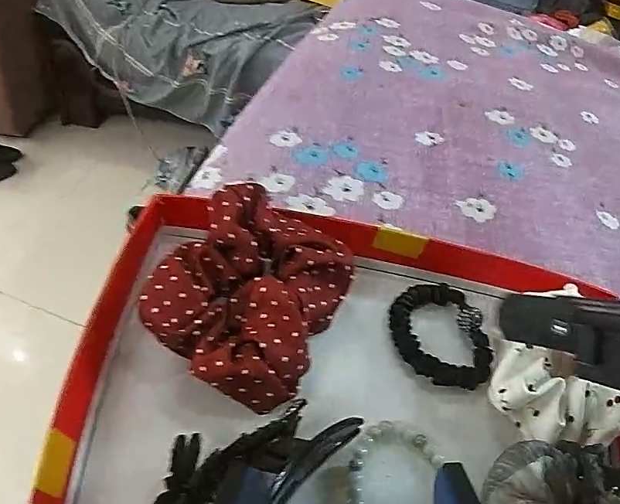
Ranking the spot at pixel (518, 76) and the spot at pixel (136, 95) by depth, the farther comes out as the spot at pixel (136, 95).
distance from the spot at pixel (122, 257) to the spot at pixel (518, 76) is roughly 0.43 m
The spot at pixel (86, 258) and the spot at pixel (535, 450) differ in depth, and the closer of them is the spot at pixel (535, 450).
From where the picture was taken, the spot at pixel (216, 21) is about 1.22 m away.
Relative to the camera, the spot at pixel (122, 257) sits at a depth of 0.21 m.
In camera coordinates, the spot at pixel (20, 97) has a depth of 1.42 m.
